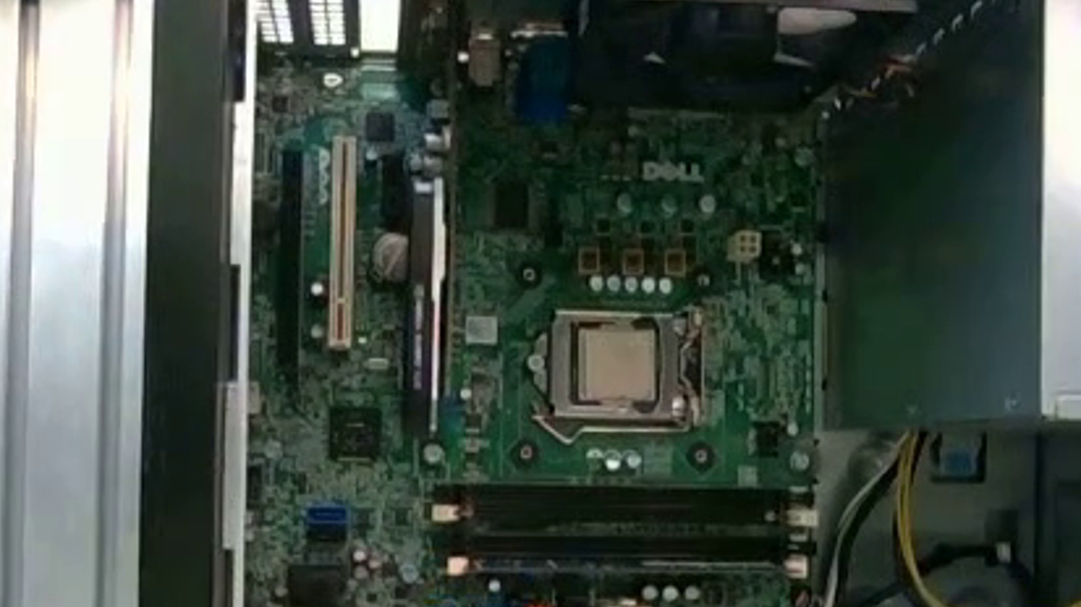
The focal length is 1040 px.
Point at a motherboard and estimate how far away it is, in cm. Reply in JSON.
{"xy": [535, 328], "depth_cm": 43.5}
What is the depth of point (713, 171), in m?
0.44
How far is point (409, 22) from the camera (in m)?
0.39
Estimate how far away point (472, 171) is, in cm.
43.5
